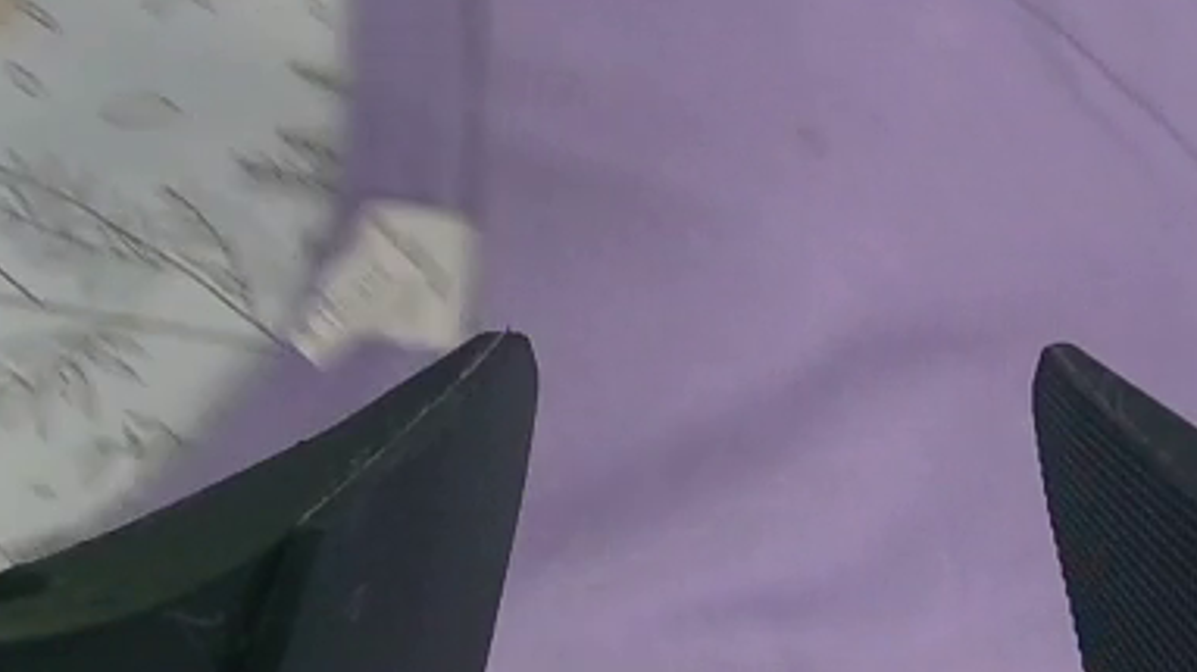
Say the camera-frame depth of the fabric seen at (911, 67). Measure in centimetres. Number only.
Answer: 24.1
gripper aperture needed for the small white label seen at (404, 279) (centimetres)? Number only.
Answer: 2.6
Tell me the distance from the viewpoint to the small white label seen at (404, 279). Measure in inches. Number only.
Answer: 8.8
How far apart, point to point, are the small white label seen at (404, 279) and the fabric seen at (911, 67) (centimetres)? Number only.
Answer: 10.4
